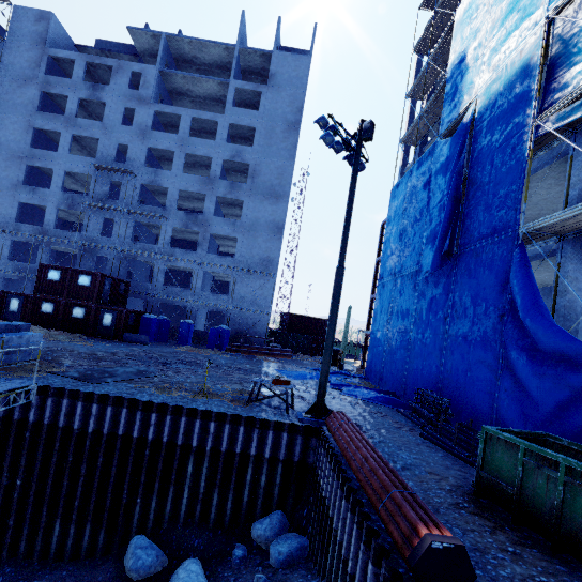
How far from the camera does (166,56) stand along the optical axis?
1540 inches

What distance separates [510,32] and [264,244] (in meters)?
24.6

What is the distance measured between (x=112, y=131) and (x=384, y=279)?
32.0 meters

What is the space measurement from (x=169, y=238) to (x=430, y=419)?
99.6 feet

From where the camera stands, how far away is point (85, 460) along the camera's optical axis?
35.7ft

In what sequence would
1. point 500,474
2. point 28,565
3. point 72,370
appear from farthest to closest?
1. point 72,370
2. point 28,565
3. point 500,474

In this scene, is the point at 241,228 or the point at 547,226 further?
the point at 241,228

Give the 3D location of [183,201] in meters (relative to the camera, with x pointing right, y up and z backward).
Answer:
(-13.06, 10.68, -41.48)

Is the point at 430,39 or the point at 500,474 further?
the point at 430,39

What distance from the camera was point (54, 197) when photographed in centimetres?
3527

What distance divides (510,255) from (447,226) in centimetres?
496

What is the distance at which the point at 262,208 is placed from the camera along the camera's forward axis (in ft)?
120

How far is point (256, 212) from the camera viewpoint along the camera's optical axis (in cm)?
3652

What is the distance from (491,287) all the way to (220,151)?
103ft

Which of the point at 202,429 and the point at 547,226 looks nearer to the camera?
the point at 202,429

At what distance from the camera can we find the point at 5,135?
1400 inches

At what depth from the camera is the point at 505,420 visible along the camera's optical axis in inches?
452

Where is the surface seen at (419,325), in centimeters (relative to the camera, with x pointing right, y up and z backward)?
(715, -199, -1933)

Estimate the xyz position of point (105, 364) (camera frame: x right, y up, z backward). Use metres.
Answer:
(-9.30, -3.69, -16.58)

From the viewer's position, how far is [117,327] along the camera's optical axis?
2669cm

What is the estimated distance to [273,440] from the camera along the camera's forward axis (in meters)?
11.4

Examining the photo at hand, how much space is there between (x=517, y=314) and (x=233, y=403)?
35.0ft

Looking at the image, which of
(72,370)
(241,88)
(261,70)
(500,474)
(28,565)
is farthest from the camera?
(261,70)
